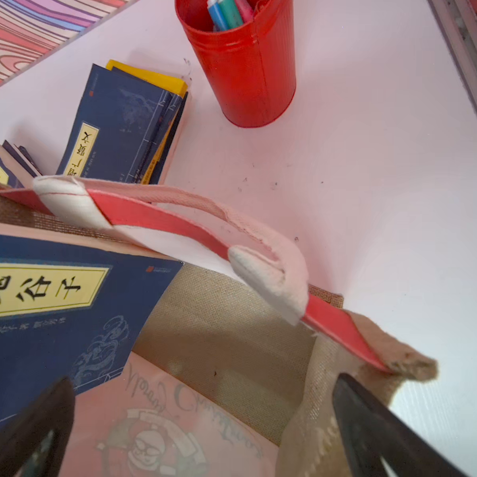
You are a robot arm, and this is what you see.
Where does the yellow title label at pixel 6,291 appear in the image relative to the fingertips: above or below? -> above
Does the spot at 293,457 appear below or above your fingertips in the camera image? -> below
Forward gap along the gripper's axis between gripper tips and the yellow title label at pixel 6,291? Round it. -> 5 centimeters
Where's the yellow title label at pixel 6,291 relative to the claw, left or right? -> left
